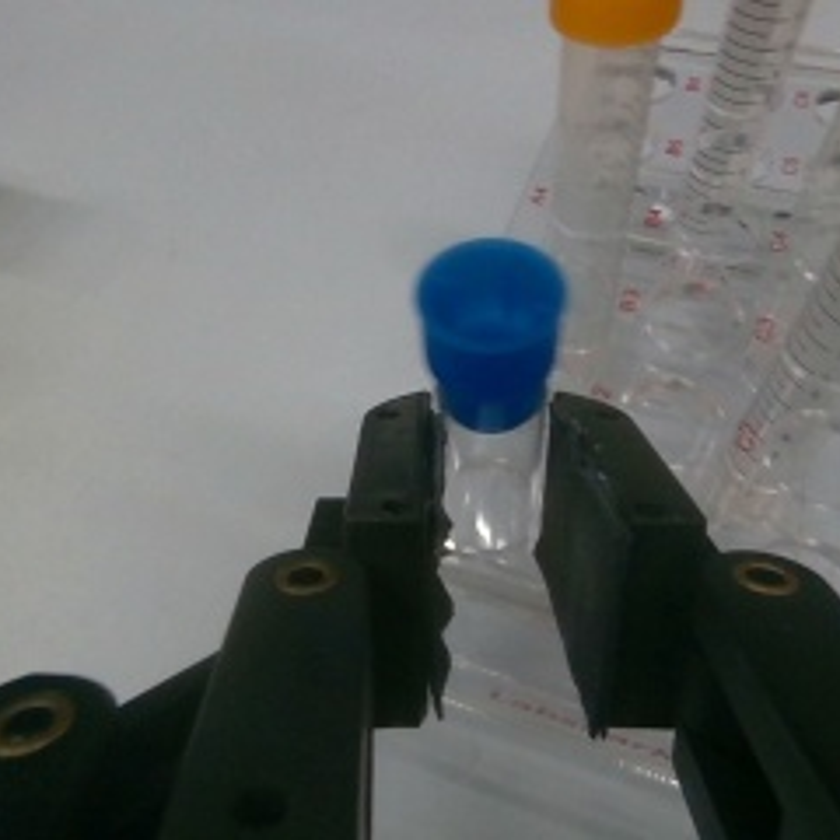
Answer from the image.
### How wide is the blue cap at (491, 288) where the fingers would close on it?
1.3 cm

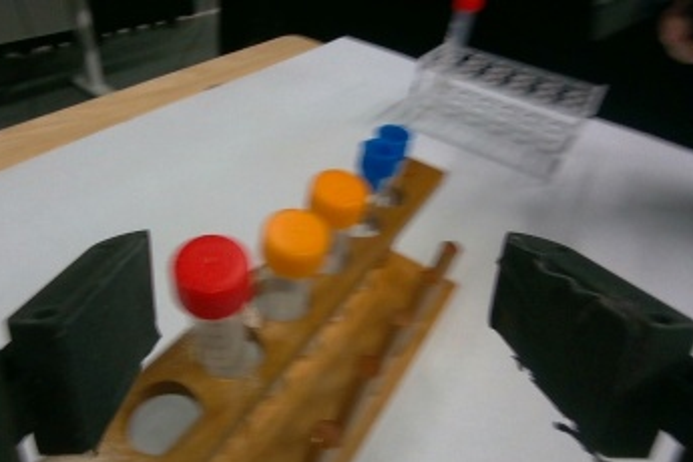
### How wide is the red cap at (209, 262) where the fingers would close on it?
1.9 cm

